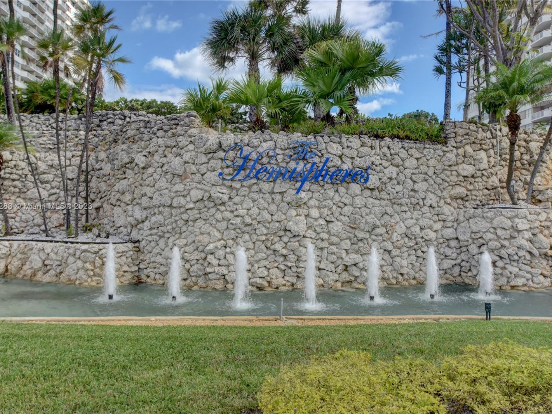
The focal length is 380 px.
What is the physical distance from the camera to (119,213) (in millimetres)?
11749

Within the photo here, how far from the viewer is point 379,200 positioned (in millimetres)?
10867

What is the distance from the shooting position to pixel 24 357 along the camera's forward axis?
4.55 m

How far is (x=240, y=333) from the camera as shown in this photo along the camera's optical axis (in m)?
5.67

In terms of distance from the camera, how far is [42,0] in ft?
171

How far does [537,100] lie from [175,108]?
44.9 feet

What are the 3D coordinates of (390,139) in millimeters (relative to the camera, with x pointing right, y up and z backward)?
(3377, 2003, -11200)

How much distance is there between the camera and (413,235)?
10938 millimetres

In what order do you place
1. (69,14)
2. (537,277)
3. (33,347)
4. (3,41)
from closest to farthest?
(33,347) < (537,277) < (3,41) < (69,14)

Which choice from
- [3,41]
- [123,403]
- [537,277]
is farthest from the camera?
[3,41]

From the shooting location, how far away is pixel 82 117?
47.9 ft

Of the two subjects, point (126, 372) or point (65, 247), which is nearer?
point (126, 372)

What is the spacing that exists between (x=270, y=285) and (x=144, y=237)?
12.7 feet

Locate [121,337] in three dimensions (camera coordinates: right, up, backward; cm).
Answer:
(-218, -184, -538)

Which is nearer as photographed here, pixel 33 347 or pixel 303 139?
pixel 33 347

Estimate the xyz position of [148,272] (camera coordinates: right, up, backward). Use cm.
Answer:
(-355, -183, -1067)

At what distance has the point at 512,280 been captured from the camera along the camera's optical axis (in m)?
10.0

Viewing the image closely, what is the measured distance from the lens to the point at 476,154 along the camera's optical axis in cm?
1155

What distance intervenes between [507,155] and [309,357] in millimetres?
10486

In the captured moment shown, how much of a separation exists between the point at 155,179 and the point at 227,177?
2216 millimetres

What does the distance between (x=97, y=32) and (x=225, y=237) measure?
7745 mm

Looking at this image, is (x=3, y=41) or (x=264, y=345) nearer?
(x=264, y=345)

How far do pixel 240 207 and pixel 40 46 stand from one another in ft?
26.3
